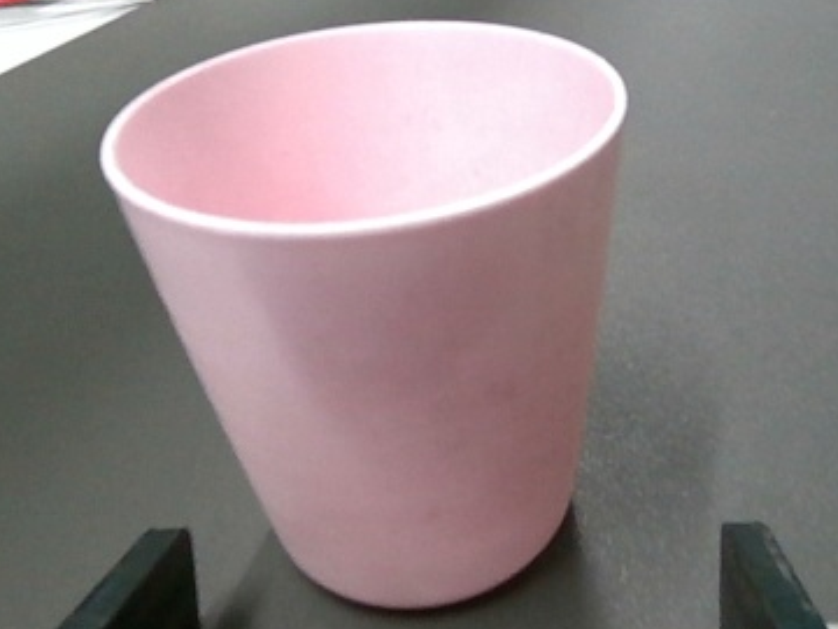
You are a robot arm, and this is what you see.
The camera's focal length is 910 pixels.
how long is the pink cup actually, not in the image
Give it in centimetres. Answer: 9.6 centimeters.
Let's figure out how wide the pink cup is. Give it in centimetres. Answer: 6.4 centimeters.
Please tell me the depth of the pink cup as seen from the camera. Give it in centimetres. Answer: 11.4 centimeters.
